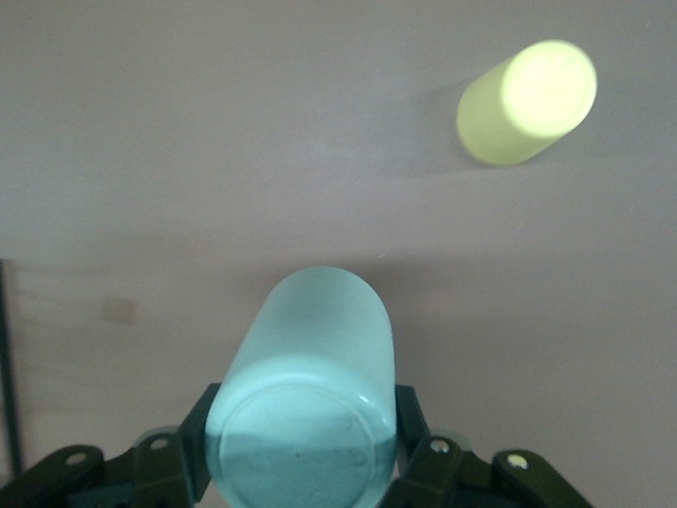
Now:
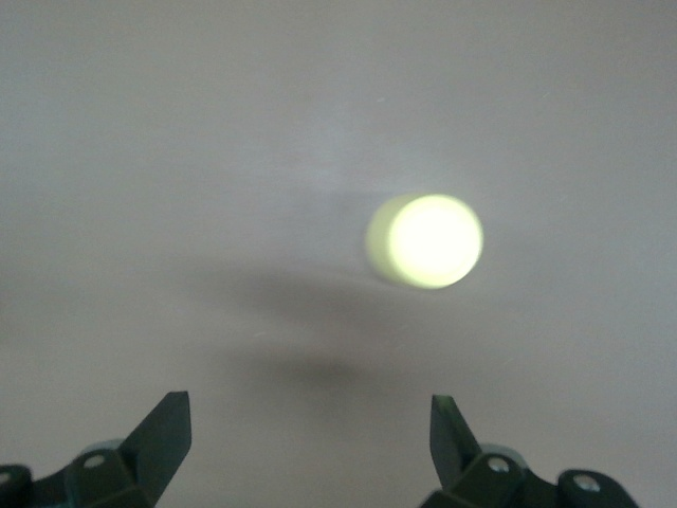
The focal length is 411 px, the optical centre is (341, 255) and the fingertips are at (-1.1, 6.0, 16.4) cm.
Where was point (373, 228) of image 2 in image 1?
[468, 112]
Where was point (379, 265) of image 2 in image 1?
[479, 149]
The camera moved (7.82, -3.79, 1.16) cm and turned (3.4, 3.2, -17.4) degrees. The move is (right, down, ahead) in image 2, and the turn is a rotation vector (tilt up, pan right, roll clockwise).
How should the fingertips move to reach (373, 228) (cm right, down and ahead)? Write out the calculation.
In image 1: (468, 112)
Lens distortion: small
With the camera's turn undone = (468, 112) rotated by (-3.4, -3.2, 17.4) degrees = (474, 180)
Shift in x = 474 - 373 = 101 px
Pixels from centre = 474 - 341 = 133 px
Depth = (focal length * move right - pixels from centre * move ahead) / shift = (411 * 7.82 - 133 * 1.16) / 101 = (3214.02 - 154.28) / 101 = 3059.74 / 101 = 30.3 cm
Right of the camera = (x - centre x) * depth / focal length = (373 - 341) * 30.3 / 411 = 2.4 cm
Down from the camera = (y - centre y) * depth / focal length = (228 - 255) * 30.3 / 411 = -2.0 cm
From the fingertips = (right, down, depth) - fingertips = (2.4, -2.0, 30.3) - (-1.1, 6.0, 16.4) = (3.5, -8.0, 13.9) cm
Would the fingertips close on that exact spot? no
